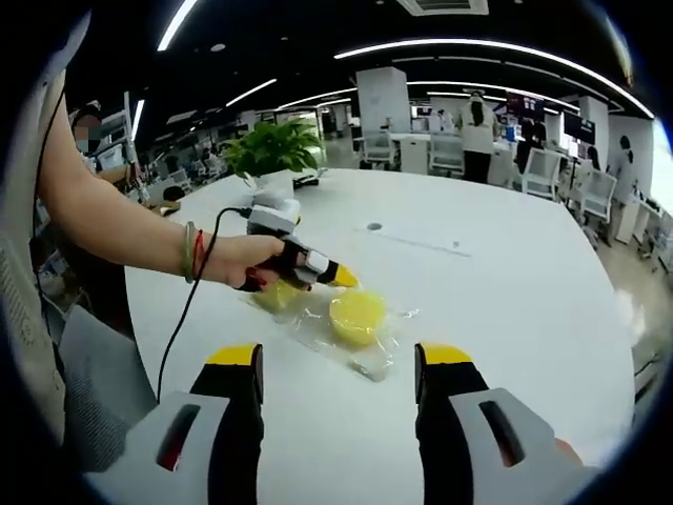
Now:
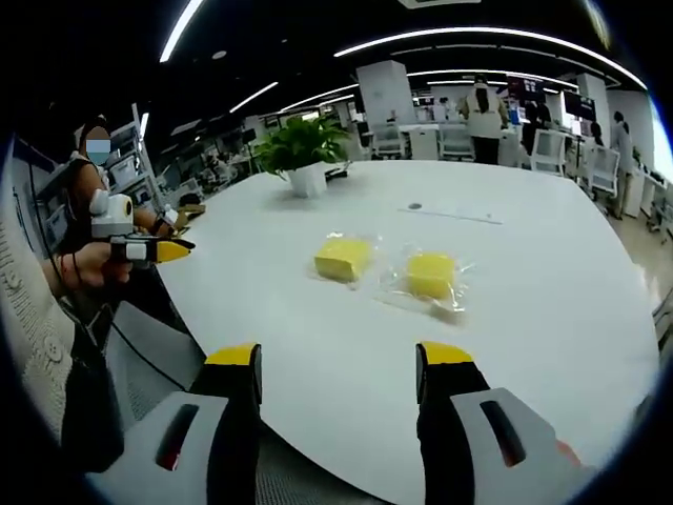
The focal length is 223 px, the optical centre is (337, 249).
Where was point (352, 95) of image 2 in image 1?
[350, 98]
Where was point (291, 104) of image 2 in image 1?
[290, 102]
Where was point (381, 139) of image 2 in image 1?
[371, 145]
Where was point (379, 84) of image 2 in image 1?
[376, 90]
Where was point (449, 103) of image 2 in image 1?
[446, 115]
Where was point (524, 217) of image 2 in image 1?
[499, 248]
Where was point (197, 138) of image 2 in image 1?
[192, 128]
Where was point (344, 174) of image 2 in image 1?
[315, 182]
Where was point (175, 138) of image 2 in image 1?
[170, 126]
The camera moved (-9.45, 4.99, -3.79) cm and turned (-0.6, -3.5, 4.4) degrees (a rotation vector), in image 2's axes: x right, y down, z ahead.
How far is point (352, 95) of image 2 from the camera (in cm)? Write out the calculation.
Same point in image 1: (350, 98)
Lens distortion: too large to triangulate
Estimated depth ≈ 488.2 cm
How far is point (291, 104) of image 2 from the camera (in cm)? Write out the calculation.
Same point in image 1: (290, 102)
Lens distortion: too large to triangulate
Estimated depth ≈ 512.7 cm
